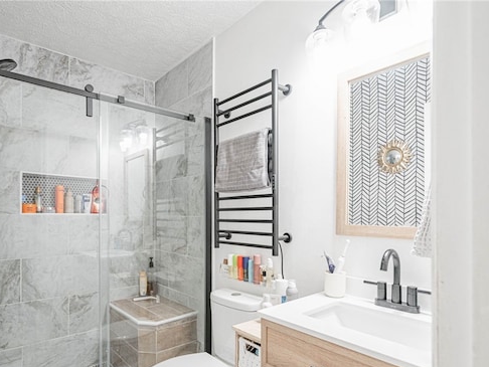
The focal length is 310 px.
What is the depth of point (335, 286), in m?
1.31
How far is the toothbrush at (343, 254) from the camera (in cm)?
131.7
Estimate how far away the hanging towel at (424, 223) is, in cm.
79.4
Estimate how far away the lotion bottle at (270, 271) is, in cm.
161.8
